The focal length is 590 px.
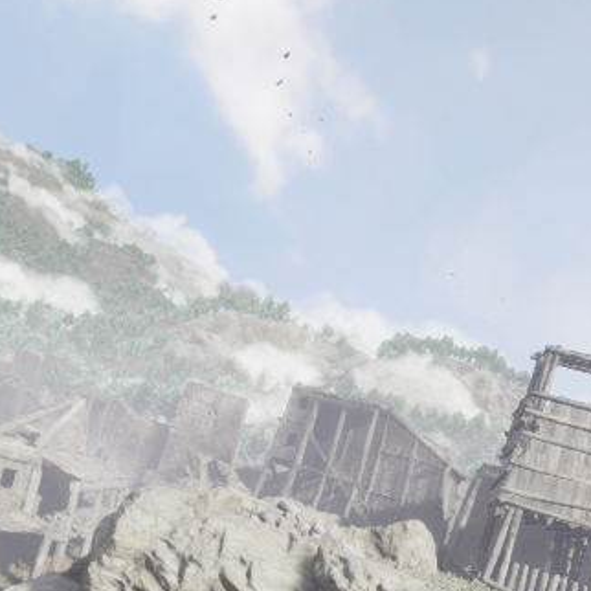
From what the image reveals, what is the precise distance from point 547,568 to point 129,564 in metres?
18.4

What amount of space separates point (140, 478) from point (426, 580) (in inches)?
1186

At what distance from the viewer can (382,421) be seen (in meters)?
40.8

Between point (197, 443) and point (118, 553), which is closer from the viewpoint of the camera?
point (118, 553)

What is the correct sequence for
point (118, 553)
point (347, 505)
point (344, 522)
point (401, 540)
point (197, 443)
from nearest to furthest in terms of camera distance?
point (118, 553) < point (401, 540) < point (344, 522) < point (347, 505) < point (197, 443)

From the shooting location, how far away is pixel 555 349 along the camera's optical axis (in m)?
20.2

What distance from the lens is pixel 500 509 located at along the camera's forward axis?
18277 mm

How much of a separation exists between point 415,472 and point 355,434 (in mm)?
5228

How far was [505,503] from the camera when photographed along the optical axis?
18226 millimetres

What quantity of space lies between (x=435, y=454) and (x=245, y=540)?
27.3 m

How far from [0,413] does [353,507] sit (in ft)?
104

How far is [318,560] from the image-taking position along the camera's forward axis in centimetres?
1291

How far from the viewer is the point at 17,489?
25786 millimetres

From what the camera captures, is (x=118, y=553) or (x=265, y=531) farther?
(x=265, y=531)

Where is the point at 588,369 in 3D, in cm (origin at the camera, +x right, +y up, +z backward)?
(1110, -309, -2248)

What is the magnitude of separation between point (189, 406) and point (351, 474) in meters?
19.2

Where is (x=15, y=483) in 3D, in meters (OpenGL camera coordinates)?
(-13.05, -8.94, -25.79)

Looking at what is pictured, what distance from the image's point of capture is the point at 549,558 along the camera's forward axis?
23300 millimetres

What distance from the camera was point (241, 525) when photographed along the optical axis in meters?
13.9

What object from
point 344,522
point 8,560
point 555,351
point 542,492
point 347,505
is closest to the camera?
point 542,492

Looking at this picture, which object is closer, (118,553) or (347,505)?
(118,553)

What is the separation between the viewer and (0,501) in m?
25.5

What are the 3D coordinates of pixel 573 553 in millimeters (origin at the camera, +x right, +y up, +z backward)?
(10131, -9531, -20292)
